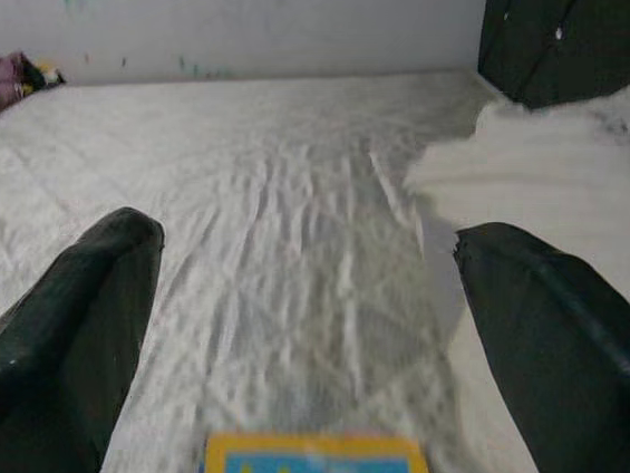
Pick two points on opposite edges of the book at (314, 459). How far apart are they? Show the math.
True span ~ 16.4 cm
Edge pixels: (204, 459), (425, 459)
Apparent span = 425 - 204 = 221 px
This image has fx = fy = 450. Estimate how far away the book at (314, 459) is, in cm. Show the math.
Distance from the camera = focal length * true span / apparent span = 450 * 16.4 / 221 = 33.4 cm
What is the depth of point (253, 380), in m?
0.401
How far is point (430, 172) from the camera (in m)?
0.529
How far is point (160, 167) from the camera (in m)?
0.817
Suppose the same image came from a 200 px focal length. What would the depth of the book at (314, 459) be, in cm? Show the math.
Distance from the camera = focal length * true span / apparent span = 200 * 16.4 / 221 = 14.8 cm
